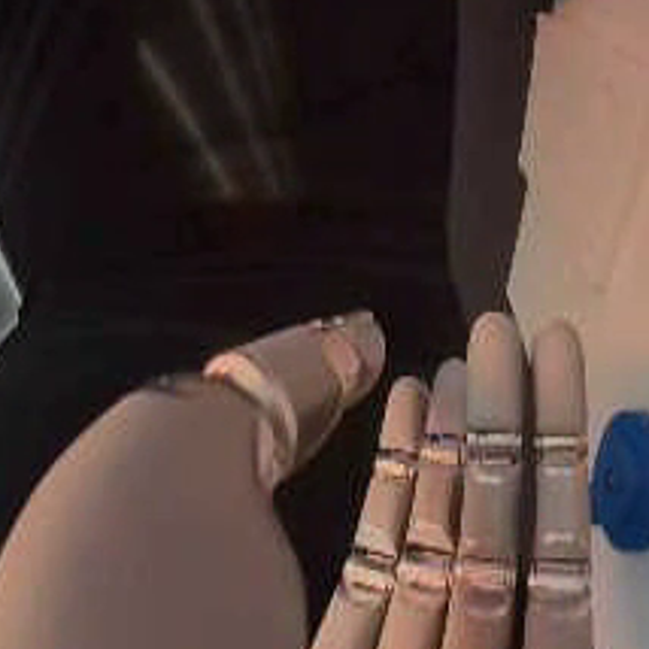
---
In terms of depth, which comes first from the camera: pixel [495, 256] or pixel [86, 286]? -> Pixel [495, 256]
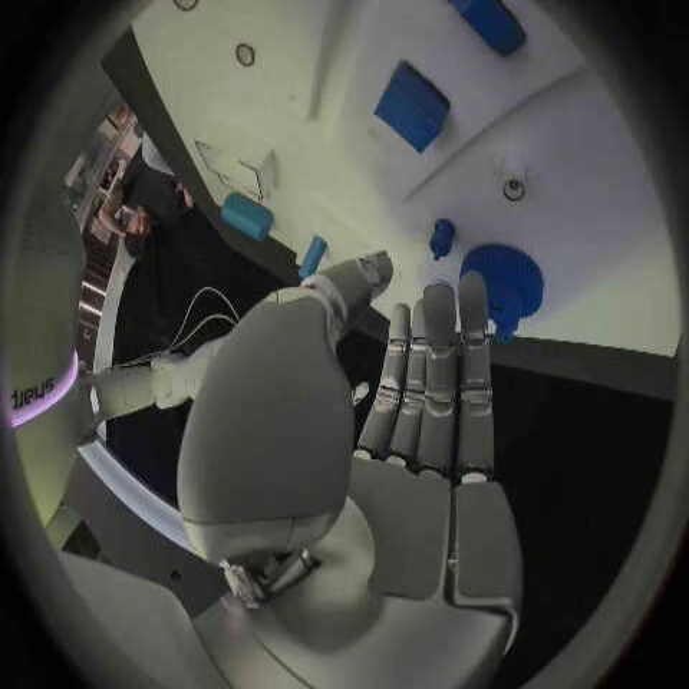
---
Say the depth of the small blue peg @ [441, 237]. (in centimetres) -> 10.0 cm
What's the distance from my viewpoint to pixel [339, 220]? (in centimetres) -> 15.2 cm
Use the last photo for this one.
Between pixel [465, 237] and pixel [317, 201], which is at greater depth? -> Pixel [317, 201]
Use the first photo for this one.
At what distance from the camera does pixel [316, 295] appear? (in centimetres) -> 112.1 cm
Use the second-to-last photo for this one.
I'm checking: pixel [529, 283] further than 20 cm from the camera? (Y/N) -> Y
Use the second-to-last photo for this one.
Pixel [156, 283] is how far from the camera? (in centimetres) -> 127.6 cm
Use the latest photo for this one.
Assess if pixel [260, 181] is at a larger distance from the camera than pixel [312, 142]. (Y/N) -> Y
